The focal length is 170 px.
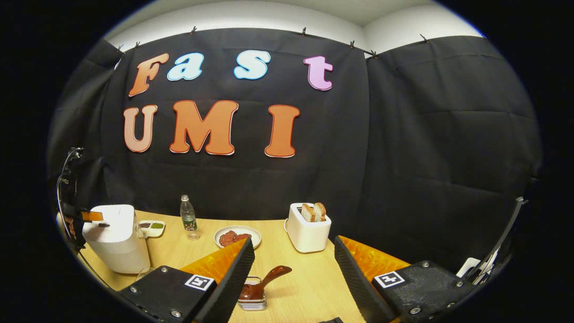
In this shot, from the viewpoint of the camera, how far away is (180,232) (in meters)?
0.575

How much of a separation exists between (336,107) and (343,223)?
828mm

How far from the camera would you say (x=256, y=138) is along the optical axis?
0.803m

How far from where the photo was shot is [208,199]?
0.785m

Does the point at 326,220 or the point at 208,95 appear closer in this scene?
the point at 326,220

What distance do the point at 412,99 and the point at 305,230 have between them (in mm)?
938

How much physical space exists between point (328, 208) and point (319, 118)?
0.587 meters

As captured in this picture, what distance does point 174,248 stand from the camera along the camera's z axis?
45.1 cm

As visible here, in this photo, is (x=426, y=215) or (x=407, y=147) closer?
(x=426, y=215)

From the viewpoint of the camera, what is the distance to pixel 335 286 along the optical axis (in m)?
0.334

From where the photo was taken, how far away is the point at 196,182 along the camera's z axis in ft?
2.503

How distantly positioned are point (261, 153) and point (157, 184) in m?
0.628

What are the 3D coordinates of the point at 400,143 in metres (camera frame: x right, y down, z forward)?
(0.616, -0.115, 0.757)

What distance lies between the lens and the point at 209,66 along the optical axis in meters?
0.688

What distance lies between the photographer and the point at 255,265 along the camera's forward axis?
441 millimetres

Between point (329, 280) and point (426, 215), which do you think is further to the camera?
point (426, 215)

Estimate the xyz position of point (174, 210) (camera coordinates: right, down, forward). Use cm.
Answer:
(-64.3, 30.6, 75.3)

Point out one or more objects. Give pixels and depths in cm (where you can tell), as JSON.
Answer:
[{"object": "wooden spoon", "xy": [264, 283], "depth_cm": 25.2}, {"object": "chopstick holder", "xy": [252, 303]}]
